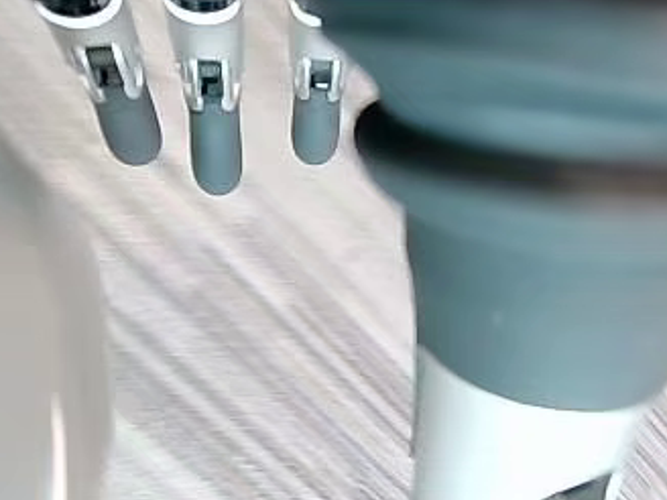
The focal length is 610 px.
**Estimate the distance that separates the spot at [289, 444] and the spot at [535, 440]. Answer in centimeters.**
Just about 53.2 centimeters.

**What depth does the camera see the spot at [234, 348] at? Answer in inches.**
Around 23.8 inches.

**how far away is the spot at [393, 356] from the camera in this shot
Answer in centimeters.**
I'd estimate 71.0 centimeters.

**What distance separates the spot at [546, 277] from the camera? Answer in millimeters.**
I'd say 67 millimeters.

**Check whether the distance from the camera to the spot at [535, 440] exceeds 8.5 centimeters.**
yes

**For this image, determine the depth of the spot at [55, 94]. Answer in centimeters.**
55.9 centimeters.

